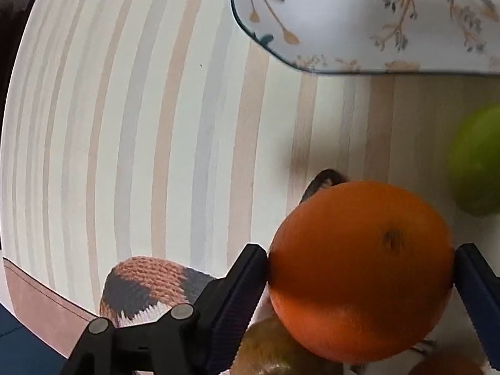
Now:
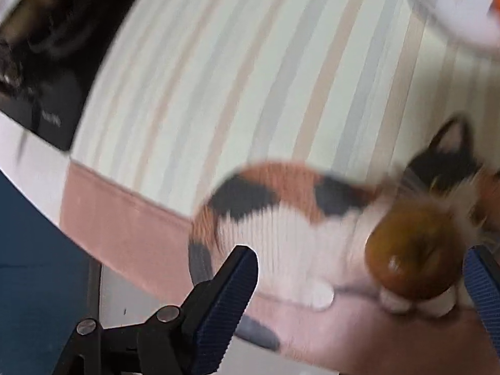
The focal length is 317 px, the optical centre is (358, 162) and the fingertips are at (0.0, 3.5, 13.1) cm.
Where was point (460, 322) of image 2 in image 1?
out of view
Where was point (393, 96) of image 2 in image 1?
[238, 160]
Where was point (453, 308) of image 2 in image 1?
out of view
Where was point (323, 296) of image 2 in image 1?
out of view
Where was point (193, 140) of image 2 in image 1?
[73, 237]
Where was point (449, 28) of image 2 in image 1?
[303, 46]
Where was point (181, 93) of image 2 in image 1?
[53, 189]
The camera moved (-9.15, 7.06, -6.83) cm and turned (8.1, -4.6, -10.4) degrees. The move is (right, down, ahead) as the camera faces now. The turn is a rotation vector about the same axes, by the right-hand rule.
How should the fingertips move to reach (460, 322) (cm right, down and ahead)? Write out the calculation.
Match in image 1: out of view, so can't triangulate
Depth ≈ 22.3 cm
Right of the camera ≈ 8.2 cm
Down from the camera ≈ 13.0 cm
Offset = (right, down, depth) − fingertips = (8.2, 13.0, 22.3) − (0.0, 3.5, 13.1) = (8.2, 9.5, 9.2) cm
Would closing now pinch that exact spot? no
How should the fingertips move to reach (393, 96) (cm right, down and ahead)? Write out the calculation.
Match in image 1: (238, 160)
Lens distortion: small
Without the rotation = (238, 160) rotated by (-8.1, 4.6, 10.4) degrees = (264, 185)
Parallax in x = 264 − 393 = -129 px
Pixels from centre = 264 − 358 = -94 px
Depth = (focal length × move right − pixels from centre × move ahead) / parallax = (317 × (-9.15) − (-94) × (-6.83)) / (-129) = (-2900.55 − 642.02) / (-129) = -3542.57 / (-129) = 27.5 cm
Right of the camera = (x − centre x) × depth / focal length = (393 − 358) × 27.5 / 317 = 3.0 cm
Down from the camera = (y − centre y) × depth / focal length = (96 − 162) × 27.5 / 317 = -5.7 cm
Offset = (right, down, depth) − fingertips = (3.0, -5.7, 27.5) − (0.0, 3.5, 13.1) = (3.0, -9.2, 14.4) cm
Would closing now pinch that exact spot? no
